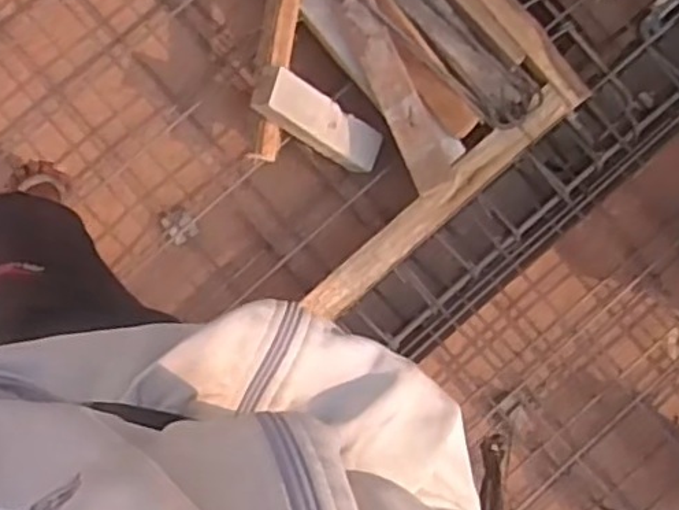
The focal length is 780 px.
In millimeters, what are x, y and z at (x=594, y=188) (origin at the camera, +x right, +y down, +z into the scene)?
(477, -121, 1493)

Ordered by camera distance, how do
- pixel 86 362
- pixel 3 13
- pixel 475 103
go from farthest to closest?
1. pixel 3 13
2. pixel 475 103
3. pixel 86 362

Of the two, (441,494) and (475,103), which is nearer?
(441,494)

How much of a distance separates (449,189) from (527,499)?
593mm

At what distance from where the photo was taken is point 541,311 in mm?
1495

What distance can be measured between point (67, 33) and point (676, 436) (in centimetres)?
136.7

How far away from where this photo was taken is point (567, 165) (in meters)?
1.509

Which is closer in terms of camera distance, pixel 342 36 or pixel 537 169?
pixel 342 36

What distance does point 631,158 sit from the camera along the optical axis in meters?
1.483

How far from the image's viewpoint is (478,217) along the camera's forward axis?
145.7 centimetres

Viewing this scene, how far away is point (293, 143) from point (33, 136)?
482mm

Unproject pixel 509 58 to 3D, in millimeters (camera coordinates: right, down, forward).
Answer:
(293, -335, 1396)

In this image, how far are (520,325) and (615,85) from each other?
1.561 ft

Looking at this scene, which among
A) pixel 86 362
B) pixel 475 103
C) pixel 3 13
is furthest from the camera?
pixel 3 13

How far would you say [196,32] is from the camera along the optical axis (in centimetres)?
151.7

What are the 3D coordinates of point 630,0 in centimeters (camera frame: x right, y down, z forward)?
(54.3, -47.0, 153.0)

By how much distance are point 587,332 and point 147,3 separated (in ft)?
3.397

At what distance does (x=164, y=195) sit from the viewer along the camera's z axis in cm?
146.6

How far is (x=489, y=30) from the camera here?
1.408 m

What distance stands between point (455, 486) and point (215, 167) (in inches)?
43.73

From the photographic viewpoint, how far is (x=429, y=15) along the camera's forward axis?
1394 mm

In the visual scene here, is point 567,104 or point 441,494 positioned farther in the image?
point 567,104

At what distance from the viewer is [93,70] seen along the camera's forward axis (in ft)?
4.892
